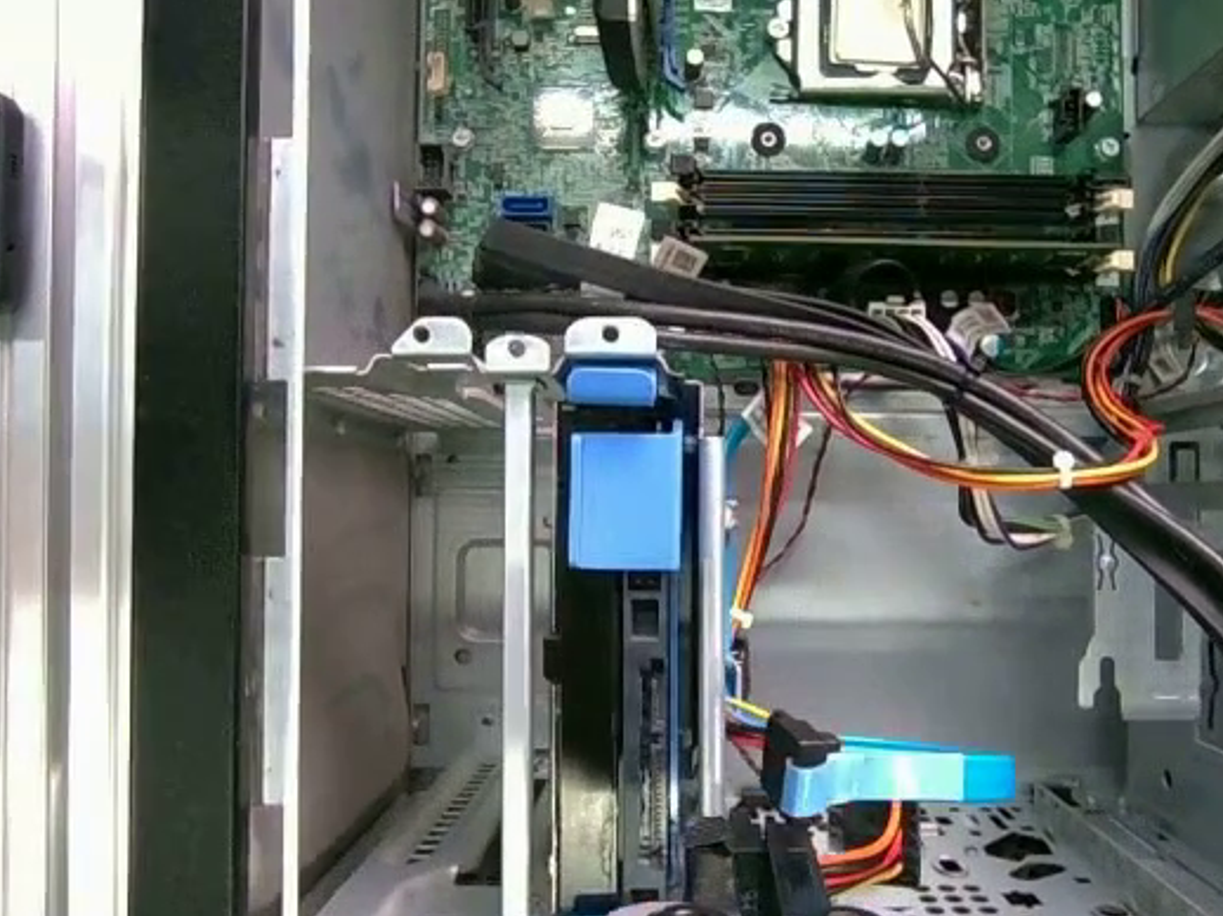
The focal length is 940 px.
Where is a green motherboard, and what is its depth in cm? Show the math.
Pixel: (522, 109)
Edge pixels: (421, 100), (1122, 100)
Size in the image = 1122 - 421 = 701 px
Actual size ≈ 24.4 cm
Depth = focal length * actual size / size in the image = 940 * 24.4 / 701 = 32.7 cm
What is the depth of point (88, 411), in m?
0.333
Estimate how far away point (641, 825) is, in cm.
18.2
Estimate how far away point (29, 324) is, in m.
0.333
